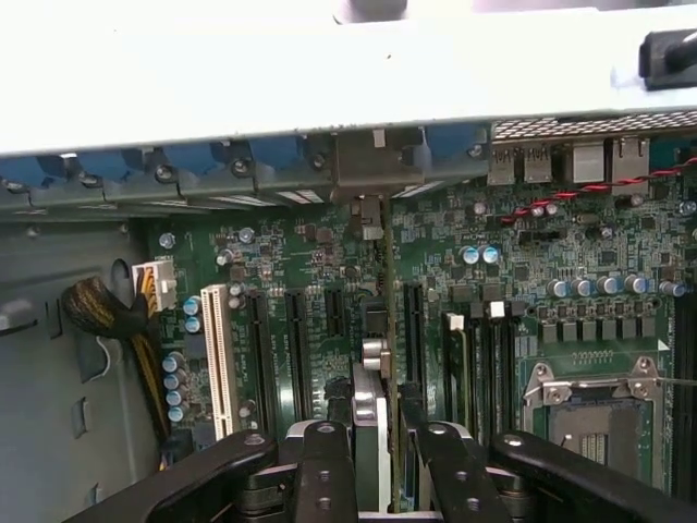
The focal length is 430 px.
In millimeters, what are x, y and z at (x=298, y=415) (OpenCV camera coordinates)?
(-26, 80, 229)

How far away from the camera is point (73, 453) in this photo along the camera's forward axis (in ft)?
0.546

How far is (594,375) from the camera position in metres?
0.228

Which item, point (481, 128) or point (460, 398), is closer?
point (481, 128)

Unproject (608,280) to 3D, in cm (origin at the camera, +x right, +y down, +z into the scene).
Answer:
(13.2, 0.7, 21.6)

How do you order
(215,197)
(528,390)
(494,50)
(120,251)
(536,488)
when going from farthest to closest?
(528,390)
(120,251)
(215,197)
(536,488)
(494,50)

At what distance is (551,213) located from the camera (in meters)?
0.209

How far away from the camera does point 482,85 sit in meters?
0.070

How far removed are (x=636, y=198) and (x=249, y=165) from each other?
0.192m

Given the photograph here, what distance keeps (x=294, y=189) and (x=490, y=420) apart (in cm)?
17.6

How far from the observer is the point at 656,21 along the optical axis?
7.0 centimetres

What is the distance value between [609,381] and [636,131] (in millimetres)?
126

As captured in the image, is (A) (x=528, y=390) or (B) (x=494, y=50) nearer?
(B) (x=494, y=50)

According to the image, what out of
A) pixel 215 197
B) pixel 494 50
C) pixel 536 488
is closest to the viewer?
pixel 494 50

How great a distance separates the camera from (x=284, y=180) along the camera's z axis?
0.371 ft

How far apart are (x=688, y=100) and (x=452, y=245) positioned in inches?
5.96

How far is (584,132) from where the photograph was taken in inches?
7.08

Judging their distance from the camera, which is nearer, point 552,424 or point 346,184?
point 346,184

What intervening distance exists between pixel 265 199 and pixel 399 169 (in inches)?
2.14

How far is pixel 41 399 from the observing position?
152 millimetres

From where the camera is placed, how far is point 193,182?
0.113m

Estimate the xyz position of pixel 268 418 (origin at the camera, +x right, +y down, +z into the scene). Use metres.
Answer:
(-0.042, 0.081, 0.229)

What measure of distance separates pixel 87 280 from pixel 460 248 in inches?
6.68
